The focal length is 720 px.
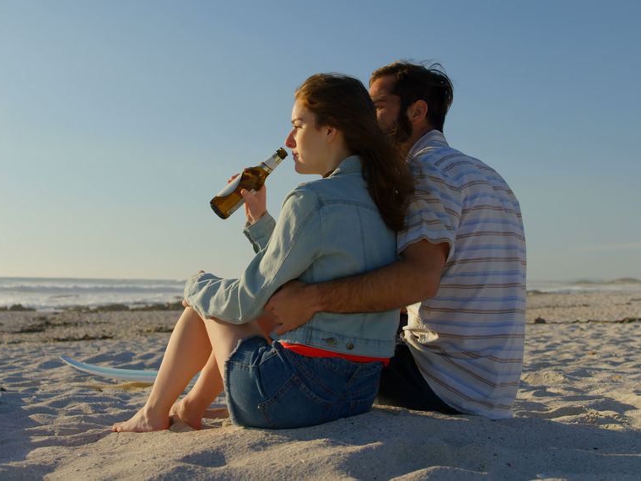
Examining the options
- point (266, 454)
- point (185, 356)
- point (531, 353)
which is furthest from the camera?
point (531, 353)

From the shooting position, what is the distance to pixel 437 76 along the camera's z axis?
124 inches

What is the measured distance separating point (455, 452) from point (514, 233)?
0.91m

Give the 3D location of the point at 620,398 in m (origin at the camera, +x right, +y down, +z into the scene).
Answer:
(1.63, 0.86, 3.92)

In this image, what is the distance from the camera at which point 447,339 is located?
2.73 meters

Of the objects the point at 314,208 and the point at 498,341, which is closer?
the point at 314,208

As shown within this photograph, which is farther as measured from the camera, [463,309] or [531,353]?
[531,353]

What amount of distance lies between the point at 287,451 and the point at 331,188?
2.74ft

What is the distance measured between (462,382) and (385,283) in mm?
714

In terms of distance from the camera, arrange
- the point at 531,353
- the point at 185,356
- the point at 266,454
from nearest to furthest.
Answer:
1. the point at 266,454
2. the point at 185,356
3. the point at 531,353

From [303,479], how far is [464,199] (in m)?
1.21

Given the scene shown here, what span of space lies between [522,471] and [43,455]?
1628 millimetres

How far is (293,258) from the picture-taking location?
226 cm

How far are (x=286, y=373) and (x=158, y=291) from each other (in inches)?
1203

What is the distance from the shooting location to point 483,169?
9.09 feet

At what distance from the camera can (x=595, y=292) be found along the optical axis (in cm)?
2779

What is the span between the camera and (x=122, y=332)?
10223 millimetres

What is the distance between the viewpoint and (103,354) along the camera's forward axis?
21.5 feet

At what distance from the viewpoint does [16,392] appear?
419cm

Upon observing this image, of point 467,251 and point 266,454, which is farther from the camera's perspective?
point 467,251

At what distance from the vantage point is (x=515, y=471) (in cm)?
217

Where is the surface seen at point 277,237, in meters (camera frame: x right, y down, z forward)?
(-0.14, -0.01, 2.29)

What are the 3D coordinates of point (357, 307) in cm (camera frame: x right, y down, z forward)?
(12, 21, 230)
